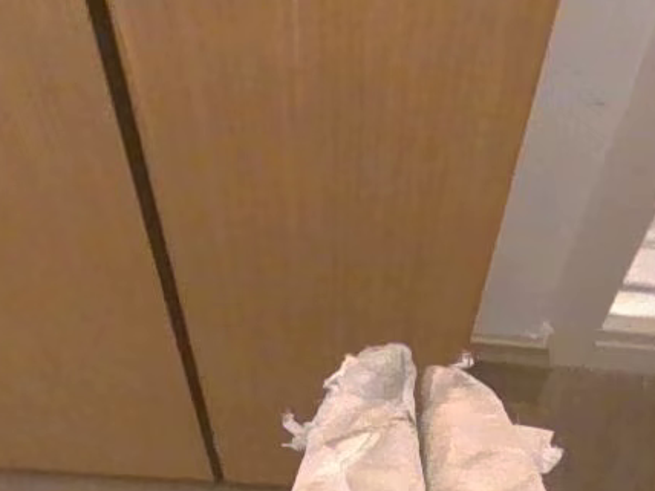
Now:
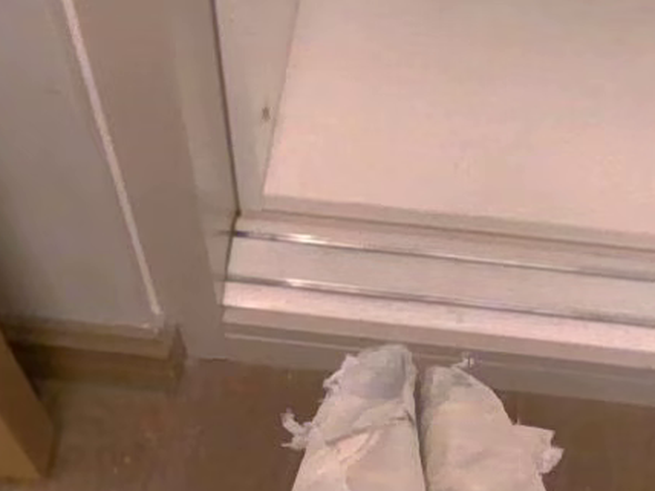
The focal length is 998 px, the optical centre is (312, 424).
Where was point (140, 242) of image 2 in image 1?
[570, 253]
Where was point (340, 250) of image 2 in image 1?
out of view
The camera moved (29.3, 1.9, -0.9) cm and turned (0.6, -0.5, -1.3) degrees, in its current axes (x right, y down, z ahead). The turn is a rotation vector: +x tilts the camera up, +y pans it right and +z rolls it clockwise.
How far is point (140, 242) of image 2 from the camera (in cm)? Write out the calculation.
Match in image 1: (570, 253)
Lens distortion: small
Without the rotation = (570, 253) rotated by (-0.6, 0.5, 1.3) degrees = (583, 269)
Disparity in x = 583 − 140 = 443 px
Pixels from centre = 583 − 312 = 271 px
Depth = (focal length × move right − pixels from centre × move ahead) / disparity = (998 × 29.3 − 271 × (-0.9)) / 443 = (29241.4 − (-243.9)) / 443 = 29485.3 / 443 = 66.6 cm
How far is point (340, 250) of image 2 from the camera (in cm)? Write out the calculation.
Match in image 1: out of view, so can't triangulate
Estimated depth ≈ 77.0 cm
